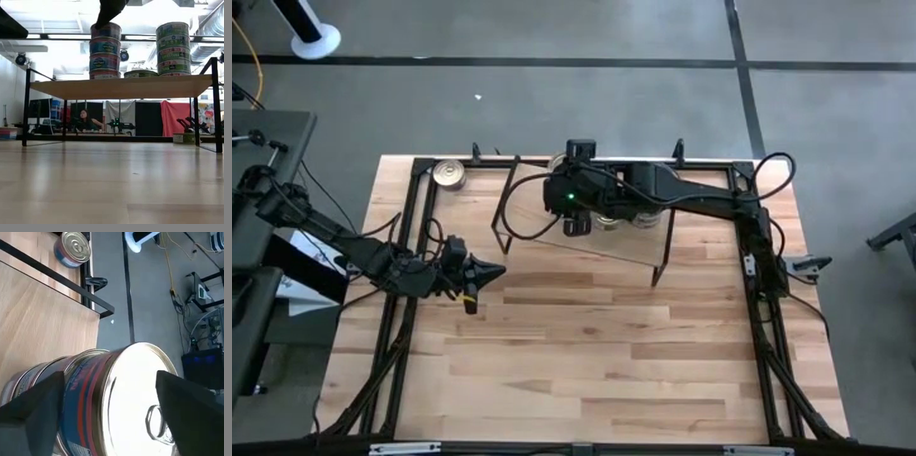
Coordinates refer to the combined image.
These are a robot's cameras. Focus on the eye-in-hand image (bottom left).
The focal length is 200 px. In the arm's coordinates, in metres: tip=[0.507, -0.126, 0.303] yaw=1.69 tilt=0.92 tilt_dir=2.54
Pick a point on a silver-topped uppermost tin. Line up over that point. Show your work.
Silver-topped uppermost tin: at (137, 387)
Going straight down, the gripper lands at: (114, 378)
Offset right in the image: about 0.012 m
Offset up in the image: about -0.004 m
Image right, in the arm's axes = (cos(yaw), sin(yaw)) = (cos(1.69), sin(1.69)) = (-0.119, 0.993)
Image up, in the arm's axes = (-sin(yaw), cos(yaw)) = (-0.993, -0.119)
Move = offset right * image right + offset up * image up = 0.012 * (-0.119, 0.993) + (-0.004) * (-0.993, -0.119) = (0.003, 0.012) m
Goal = tip + move = (0.507, -0.126) + (0.003, 0.012) = (0.510, -0.114) m
Length of the move = sqrt(0.003^2 + 0.012^2) = 0.012 m
Lined up to begin with (within 0.02 m)? 0.012 < 0.02, so yes
